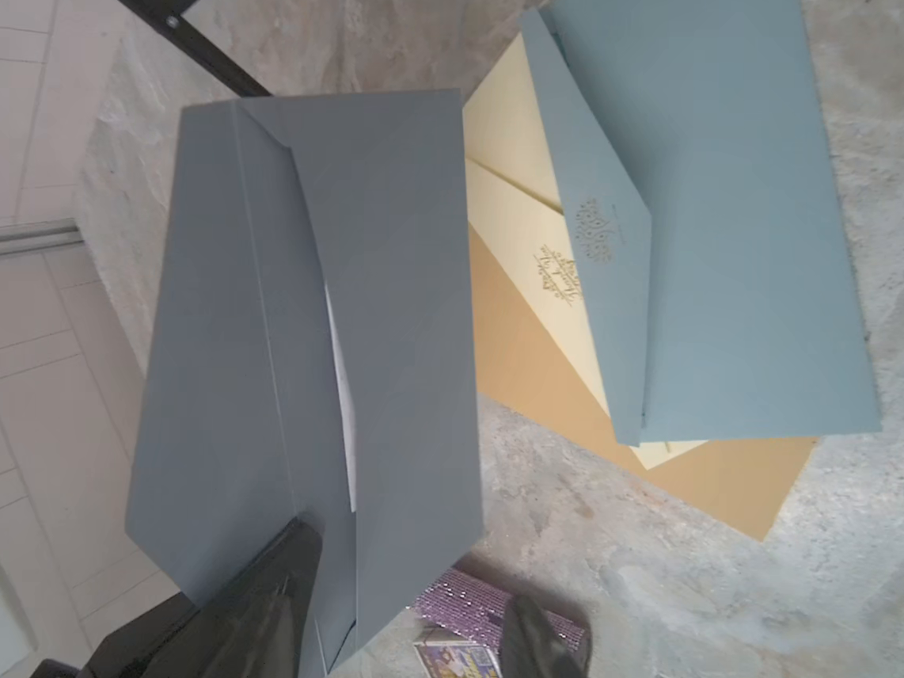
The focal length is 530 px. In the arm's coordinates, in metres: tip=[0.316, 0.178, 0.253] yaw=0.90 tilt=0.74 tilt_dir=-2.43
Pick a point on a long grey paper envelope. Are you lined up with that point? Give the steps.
Long grey paper envelope: pixel (681, 32)
Spot straight below the gripper: (720, 297)
Offset right in the picture ≈ -0.036 m
Offset up in the picture ≈ 0.114 m
Picture right, in the arm's axes = (cos(yaw), sin(yaw)) = (cos(0.90), sin(0.90)) = (0.622, 0.783)
Picture up, in the arm's axes = (-sin(yaw), cos(yaw)) = (-0.783, 0.622)
Move = offset right × picture right + offset up × picture up = -0.036 × (0.622, 0.783) + 0.114 × (-0.783, 0.622) = (-0.112, 0.043) m
Target = tip + move = (0.316, 0.178) + (-0.112, 0.043) = (0.204, 0.221) m
Distance to move = √((-0.112)² + 0.043²) = 0.120 m
Lined up (within 0.02 m)? 0.120 ≥ 0.02, so no
